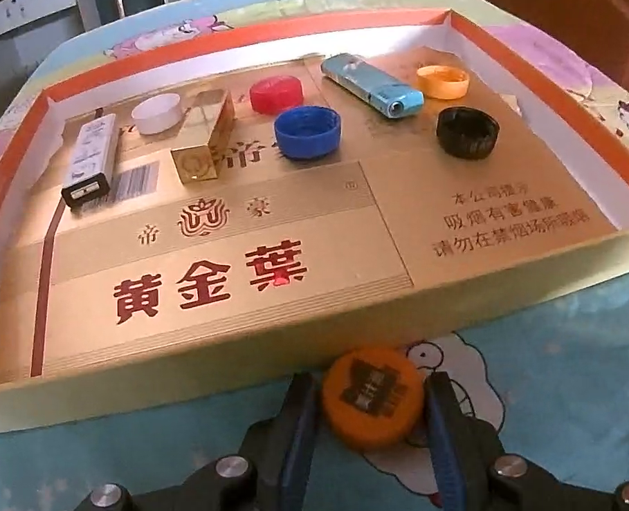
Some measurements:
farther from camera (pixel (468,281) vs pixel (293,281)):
pixel (293,281)
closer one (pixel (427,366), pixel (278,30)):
pixel (427,366)
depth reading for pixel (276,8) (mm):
378
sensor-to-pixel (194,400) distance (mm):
126
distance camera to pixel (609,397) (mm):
109
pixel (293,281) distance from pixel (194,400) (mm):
54
